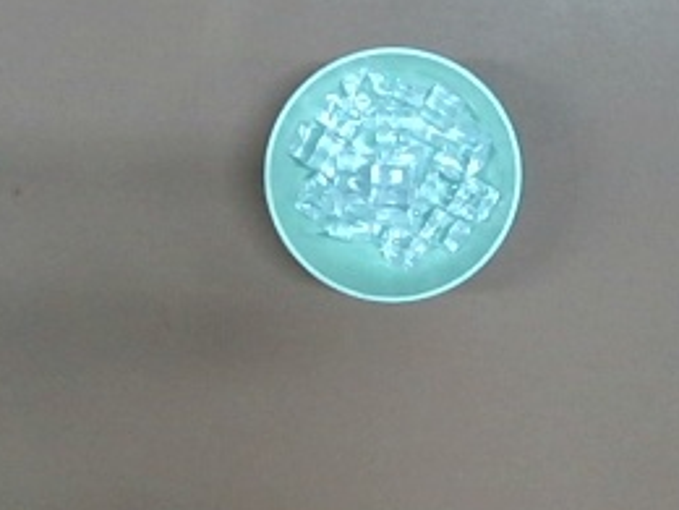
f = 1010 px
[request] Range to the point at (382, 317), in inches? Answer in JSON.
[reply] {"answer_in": 23.4}
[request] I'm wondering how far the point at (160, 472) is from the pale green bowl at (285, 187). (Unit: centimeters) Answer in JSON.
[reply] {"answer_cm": 20.1}
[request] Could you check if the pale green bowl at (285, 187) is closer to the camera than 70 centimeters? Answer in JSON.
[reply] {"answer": true}
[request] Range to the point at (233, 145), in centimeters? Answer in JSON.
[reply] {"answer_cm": 57.7}
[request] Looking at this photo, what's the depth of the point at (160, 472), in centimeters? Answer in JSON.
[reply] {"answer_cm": 62.2}
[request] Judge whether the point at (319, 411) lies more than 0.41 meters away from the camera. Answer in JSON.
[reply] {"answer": true}
